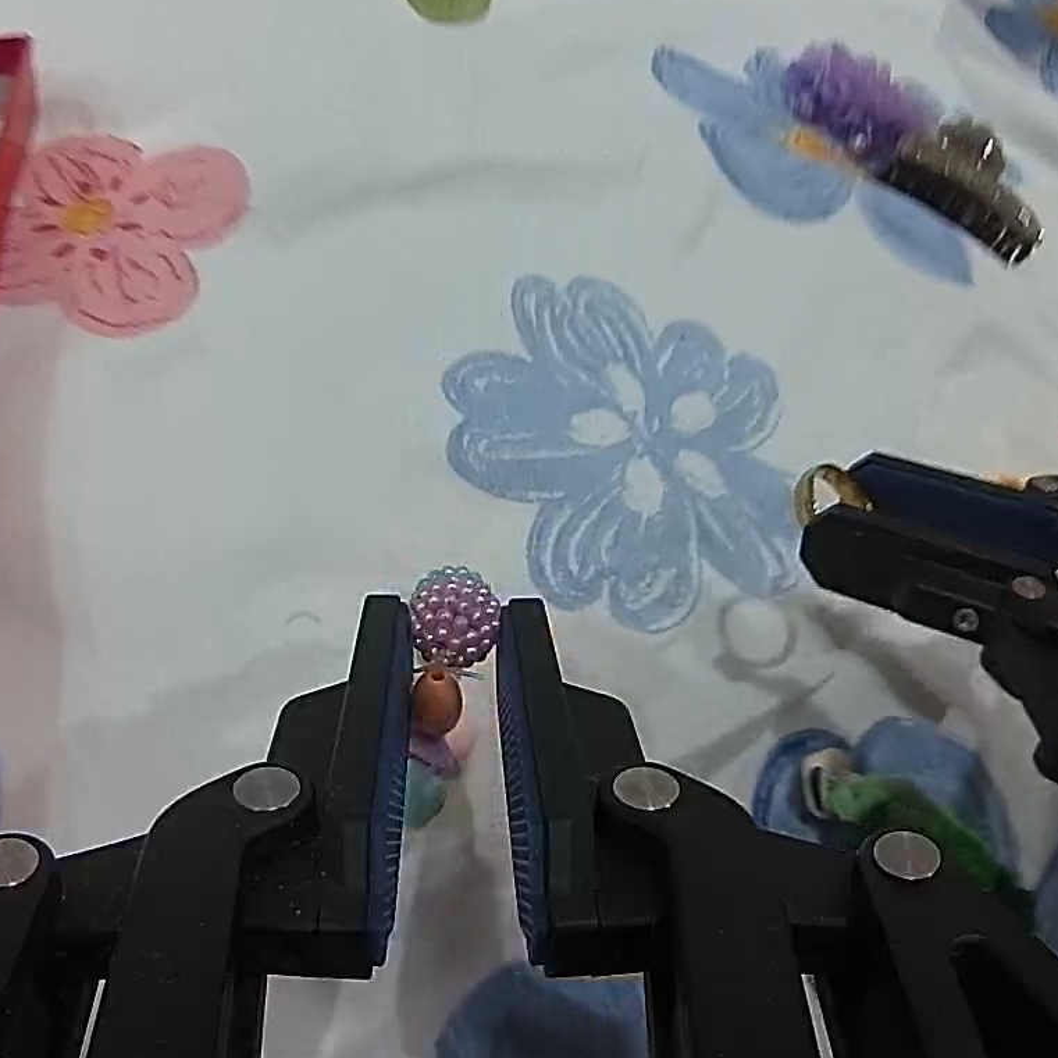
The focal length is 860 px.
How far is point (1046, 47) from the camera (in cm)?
50.2
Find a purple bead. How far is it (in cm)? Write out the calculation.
Position in the image: (455, 606)
Endpoints: (455, 566), (455, 668)
Size in the image = 668 - 566 = 102 px
Actual size ≈ 1.6 cm
Depth = focal length * actual size / size in the image = 860 * 1.6 / 102 = 13.5 cm
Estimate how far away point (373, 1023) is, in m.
0.122
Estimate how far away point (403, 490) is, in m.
0.201
